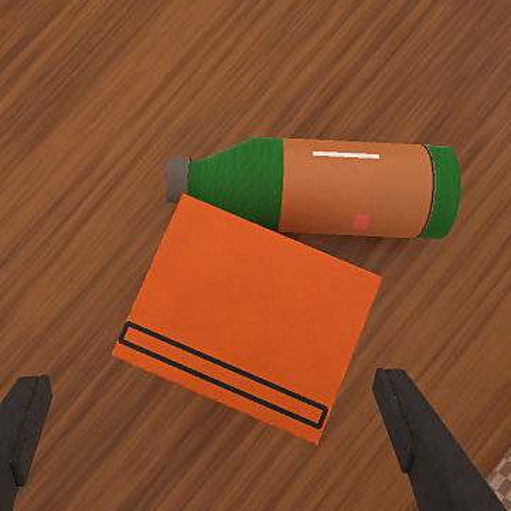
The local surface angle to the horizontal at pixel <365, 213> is 40 degrees.
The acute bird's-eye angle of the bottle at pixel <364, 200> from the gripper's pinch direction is 3 degrees.
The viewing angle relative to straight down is 4 degrees.
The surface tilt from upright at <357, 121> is 90 degrees.
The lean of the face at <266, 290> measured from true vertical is 90 degrees.
